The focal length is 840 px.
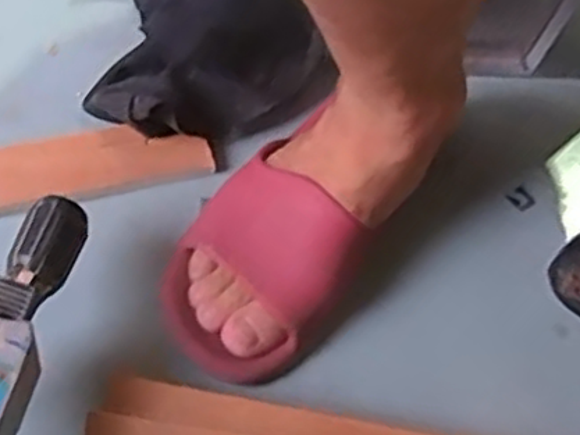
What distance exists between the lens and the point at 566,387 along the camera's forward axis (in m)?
0.59

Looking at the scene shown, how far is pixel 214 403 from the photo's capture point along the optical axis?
20.29 inches

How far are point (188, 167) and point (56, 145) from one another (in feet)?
0.33

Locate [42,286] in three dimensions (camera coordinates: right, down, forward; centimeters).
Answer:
(-15.0, 4.2, 49.0)

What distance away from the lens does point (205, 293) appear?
56.4 centimetres

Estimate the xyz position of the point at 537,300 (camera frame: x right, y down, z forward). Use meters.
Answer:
(0.163, 0.058, 0.624)

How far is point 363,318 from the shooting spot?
23.55 inches

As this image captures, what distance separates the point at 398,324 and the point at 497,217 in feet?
0.39

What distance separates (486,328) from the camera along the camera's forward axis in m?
0.61

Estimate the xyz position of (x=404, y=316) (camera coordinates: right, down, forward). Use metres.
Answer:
(0.074, 0.068, 0.606)

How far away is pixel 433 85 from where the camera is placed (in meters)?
0.51

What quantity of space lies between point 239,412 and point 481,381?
0.17 m

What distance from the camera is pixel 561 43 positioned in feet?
2.28

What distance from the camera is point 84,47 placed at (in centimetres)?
66.9

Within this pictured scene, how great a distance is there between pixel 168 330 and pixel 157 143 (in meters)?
0.15

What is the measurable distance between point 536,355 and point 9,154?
0.39m

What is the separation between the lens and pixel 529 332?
2.005 ft
